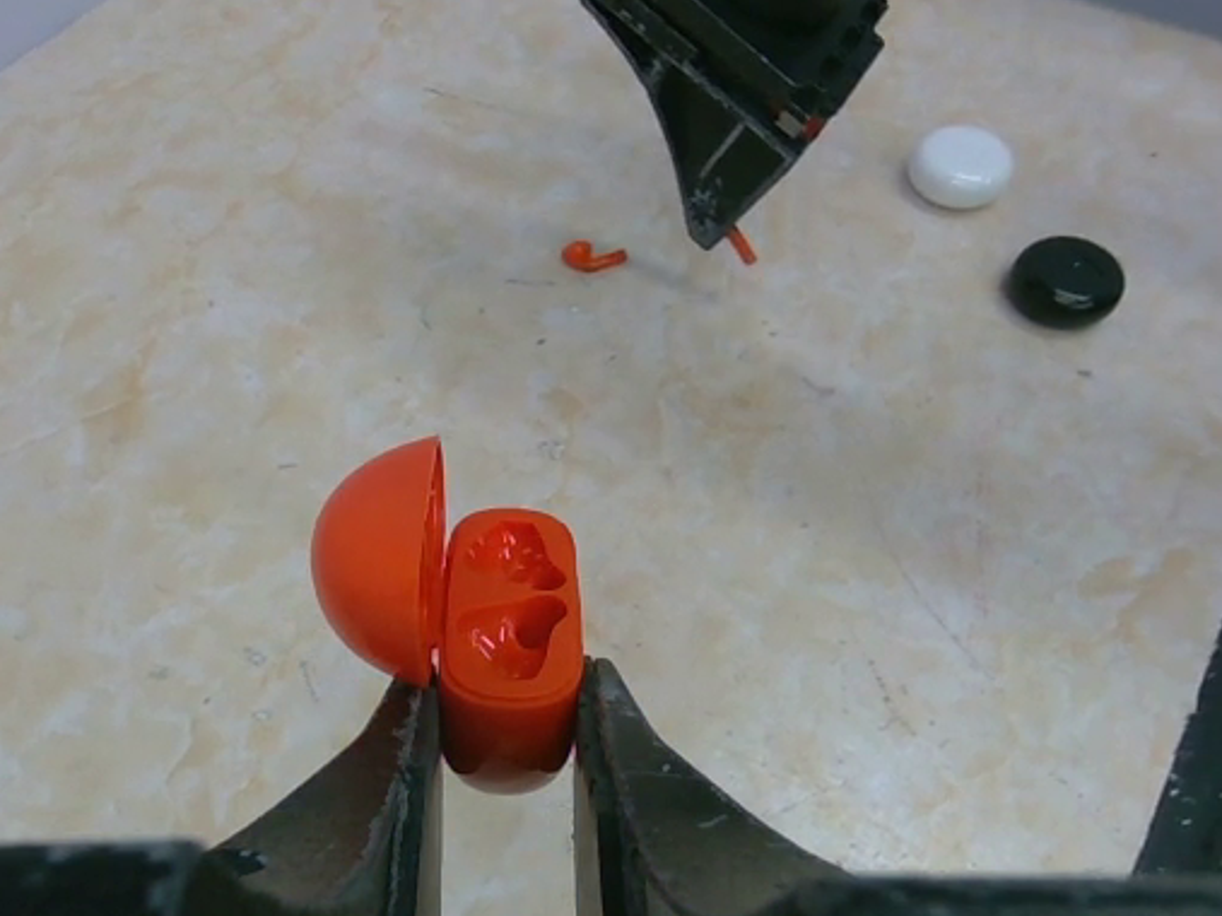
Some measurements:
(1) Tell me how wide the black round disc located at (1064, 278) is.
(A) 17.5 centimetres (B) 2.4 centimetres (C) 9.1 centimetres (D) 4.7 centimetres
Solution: D
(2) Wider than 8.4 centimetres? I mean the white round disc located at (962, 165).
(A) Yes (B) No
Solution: B
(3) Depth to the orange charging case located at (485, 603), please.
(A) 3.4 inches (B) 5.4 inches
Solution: B
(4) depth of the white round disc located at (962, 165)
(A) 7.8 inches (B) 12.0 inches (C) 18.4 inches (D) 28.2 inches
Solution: C
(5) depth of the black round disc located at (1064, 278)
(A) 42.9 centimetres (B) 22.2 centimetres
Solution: A
